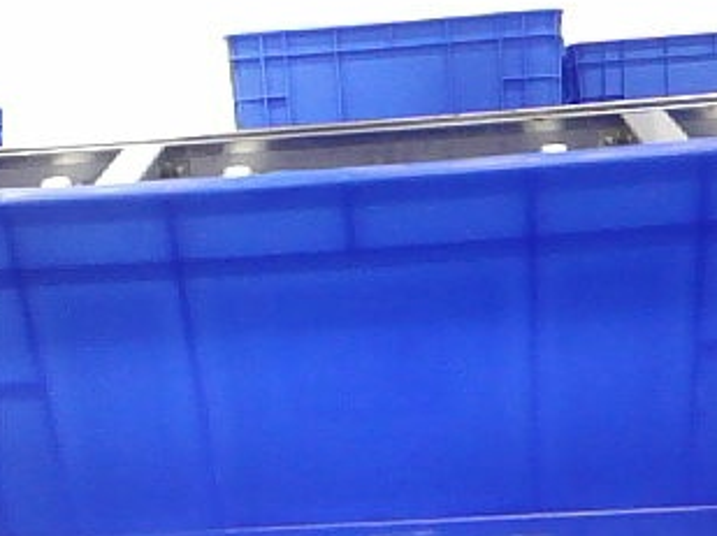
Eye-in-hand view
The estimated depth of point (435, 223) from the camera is 0.443m.
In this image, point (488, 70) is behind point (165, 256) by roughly 1.060m.
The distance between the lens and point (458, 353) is 0.461m.
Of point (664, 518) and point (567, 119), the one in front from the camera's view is point (664, 518).
